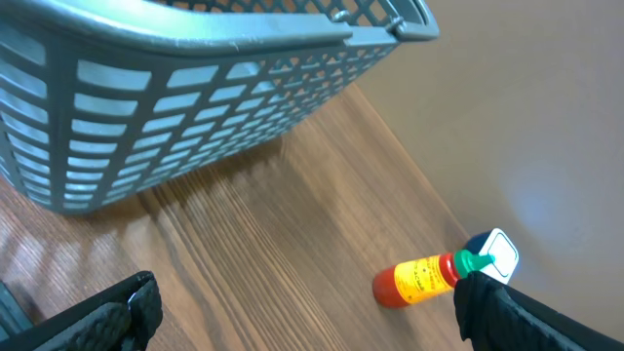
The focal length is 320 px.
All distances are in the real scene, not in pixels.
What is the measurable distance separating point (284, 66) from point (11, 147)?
0.171m

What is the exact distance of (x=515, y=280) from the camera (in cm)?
78.6

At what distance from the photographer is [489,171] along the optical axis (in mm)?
722

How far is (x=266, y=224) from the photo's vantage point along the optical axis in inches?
16.97

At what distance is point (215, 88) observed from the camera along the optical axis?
0.190m

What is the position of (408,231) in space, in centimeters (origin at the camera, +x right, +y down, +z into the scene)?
(19.0, 11.1, 63.8)

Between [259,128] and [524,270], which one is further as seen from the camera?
[524,270]

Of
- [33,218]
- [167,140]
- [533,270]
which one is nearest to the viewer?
[167,140]

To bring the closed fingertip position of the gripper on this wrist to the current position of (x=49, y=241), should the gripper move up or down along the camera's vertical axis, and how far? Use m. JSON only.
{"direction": "down", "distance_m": 0.024}

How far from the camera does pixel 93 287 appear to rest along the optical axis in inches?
11.09

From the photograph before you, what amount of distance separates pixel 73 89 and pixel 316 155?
45.2 cm

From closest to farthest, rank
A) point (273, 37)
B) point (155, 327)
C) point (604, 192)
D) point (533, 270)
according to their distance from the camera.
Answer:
point (155, 327), point (273, 37), point (604, 192), point (533, 270)

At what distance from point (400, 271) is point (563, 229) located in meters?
0.472

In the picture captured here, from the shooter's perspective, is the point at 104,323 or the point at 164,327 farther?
the point at 164,327

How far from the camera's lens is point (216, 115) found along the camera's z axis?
239mm

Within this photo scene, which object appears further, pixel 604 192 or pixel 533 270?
pixel 533 270

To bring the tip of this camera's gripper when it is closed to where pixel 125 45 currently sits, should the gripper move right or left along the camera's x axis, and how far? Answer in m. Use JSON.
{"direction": "left", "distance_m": 0.065}

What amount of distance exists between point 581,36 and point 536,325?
709 millimetres

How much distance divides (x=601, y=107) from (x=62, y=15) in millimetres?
778

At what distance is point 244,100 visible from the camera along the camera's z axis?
0.792ft

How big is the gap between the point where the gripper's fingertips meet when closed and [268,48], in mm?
117

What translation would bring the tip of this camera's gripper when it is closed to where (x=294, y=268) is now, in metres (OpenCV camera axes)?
(-0.024, 0.090, 0.330)

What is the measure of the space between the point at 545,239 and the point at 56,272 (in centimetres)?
87.3

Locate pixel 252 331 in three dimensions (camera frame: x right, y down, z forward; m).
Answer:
(-0.069, 0.172, 0.351)

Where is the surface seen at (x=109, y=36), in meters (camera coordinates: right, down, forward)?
(-0.069, -0.047, 0.105)

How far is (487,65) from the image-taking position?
2.121 feet

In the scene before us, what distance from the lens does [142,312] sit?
86mm
